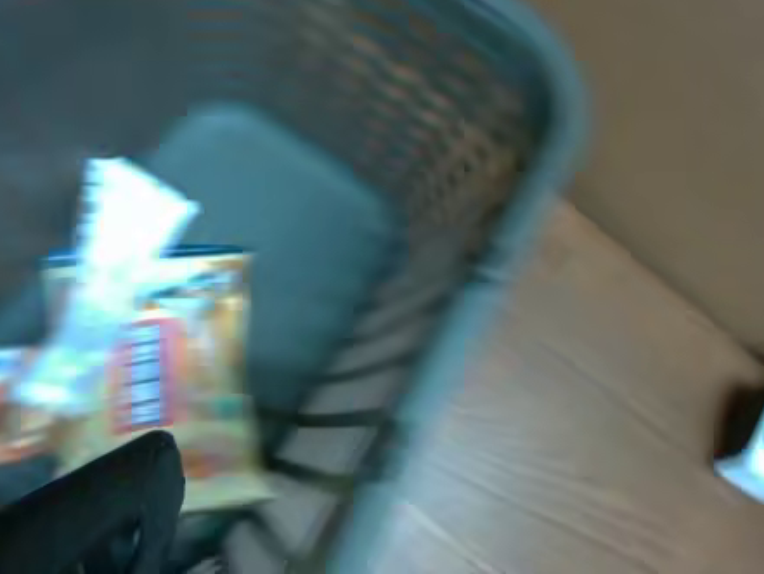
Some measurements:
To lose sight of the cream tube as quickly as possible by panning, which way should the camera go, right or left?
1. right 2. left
1. right
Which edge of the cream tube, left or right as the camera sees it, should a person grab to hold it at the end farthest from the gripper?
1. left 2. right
1. left
